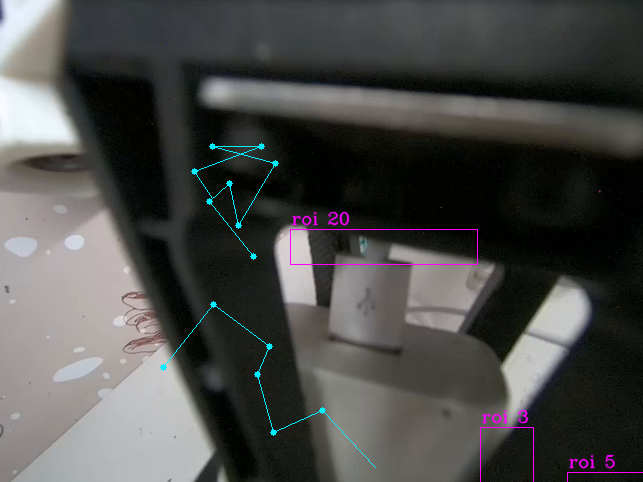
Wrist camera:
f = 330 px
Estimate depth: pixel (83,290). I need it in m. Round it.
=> roughly 0.56 metres
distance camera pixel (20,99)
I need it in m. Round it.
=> roughly 0.07 metres
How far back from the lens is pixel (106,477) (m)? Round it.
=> roughly 0.42 metres
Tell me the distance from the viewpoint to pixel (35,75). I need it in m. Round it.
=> roughly 0.07 metres
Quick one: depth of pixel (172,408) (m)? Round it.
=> roughly 0.45 metres
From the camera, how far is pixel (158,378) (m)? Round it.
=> roughly 0.52 metres
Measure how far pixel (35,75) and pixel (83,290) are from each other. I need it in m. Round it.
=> roughly 0.60 metres
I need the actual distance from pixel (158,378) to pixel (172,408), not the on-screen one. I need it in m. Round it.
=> roughly 0.09 metres
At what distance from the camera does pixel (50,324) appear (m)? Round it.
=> roughly 0.55 metres
